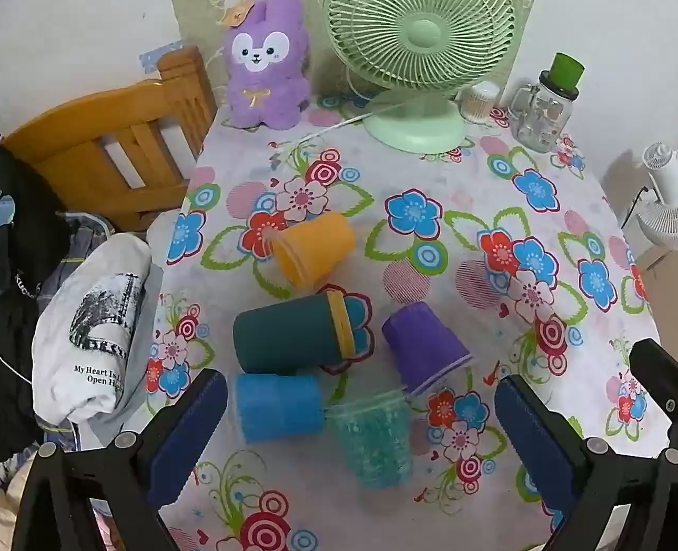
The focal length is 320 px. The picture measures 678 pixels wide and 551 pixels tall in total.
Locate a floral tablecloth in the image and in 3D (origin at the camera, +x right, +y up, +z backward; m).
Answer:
(462, 174), at (0.185, 0.153, -0.448)

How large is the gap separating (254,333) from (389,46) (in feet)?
1.082

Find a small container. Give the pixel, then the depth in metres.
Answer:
[478, 100], 0.470 metres

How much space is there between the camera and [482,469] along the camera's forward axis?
0.270m

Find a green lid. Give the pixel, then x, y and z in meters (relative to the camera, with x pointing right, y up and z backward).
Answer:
[566,72], at (0.350, 0.324, -0.337)

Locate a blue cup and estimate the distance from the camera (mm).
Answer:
(277, 407), 253 mm

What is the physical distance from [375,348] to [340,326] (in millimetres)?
68

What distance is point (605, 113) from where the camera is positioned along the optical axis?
1.662 ft

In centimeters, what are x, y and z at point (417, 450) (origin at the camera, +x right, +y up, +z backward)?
(7.7, -17.6, -28.4)

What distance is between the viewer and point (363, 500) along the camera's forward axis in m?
0.263

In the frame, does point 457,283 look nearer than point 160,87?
Yes

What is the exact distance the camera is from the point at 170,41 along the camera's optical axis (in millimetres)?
404

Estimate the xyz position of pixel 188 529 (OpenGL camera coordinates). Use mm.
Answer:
(-169, -272, -241)

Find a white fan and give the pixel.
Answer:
(676, 199)

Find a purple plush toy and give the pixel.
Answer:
[266,64]

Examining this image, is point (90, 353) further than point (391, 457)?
Yes

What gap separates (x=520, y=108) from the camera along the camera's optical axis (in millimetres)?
457

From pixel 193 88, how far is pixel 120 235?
13.71 inches

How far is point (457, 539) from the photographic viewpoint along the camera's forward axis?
0.770 ft

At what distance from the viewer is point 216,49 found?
0.438m

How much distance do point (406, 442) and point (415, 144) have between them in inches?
16.22

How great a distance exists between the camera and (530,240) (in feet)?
1.292

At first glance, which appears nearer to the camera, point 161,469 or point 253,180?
point 161,469
